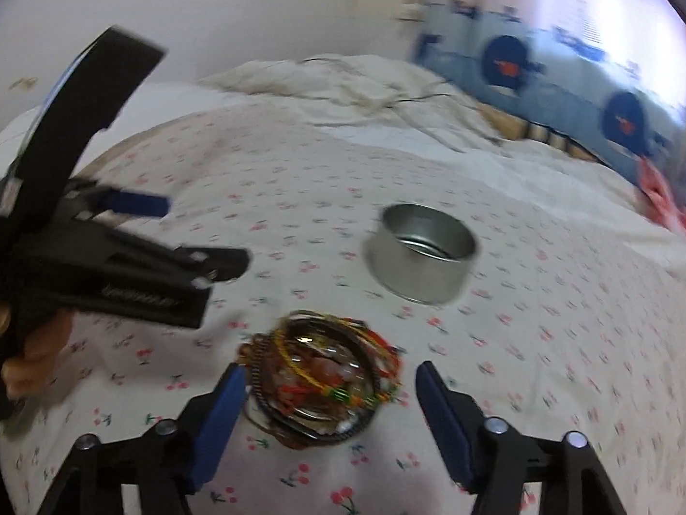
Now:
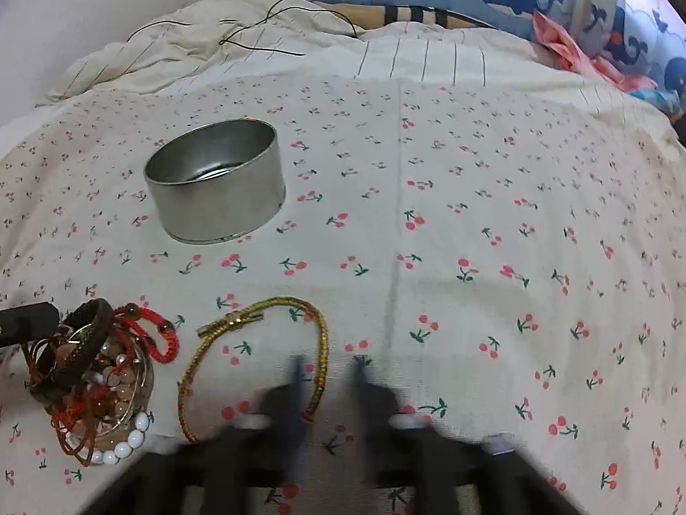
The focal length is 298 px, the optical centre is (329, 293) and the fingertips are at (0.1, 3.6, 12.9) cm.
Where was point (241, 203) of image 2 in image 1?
[441, 281]
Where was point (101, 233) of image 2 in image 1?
[302, 246]
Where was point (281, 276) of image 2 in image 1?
[472, 345]
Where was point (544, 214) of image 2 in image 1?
[616, 350]
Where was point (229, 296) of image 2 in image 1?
[437, 347]
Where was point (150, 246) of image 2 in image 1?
[363, 282]
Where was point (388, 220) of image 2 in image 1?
[533, 329]
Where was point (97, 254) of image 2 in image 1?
[304, 264]
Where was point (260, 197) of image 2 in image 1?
[453, 281]
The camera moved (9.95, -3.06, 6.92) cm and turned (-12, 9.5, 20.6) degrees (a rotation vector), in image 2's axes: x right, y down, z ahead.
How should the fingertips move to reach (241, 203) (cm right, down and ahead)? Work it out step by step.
In image 1: (441, 281)
Lens distortion: too large to triangulate
Estimated depth ≈ 17.0 cm
Right of the camera ≈ -5.4 cm
Down from the camera ≈ -5.5 cm
Offset = (right, down, depth) - fingertips = (-5.4, -5.5, 17.0) - (0.1, 3.6, 12.9) = (-5.5, -9.1, 4.1) cm
Is that point where the fingertips would close? no
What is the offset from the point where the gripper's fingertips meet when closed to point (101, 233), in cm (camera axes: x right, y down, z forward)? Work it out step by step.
In image 1: (302, 246)
Lens distortion: too large to triangulate
Estimated depth ≈ 19.5 cm
Right of the camera ≈ -19.4 cm
Down from the camera ≈ -5.1 cm
Offset = (right, down, depth) - fingertips = (-19.4, -5.1, 19.5) - (0.1, 3.6, 12.9) = (-19.5, -8.7, 6.6) cm
Is that point where the fingertips would close? no
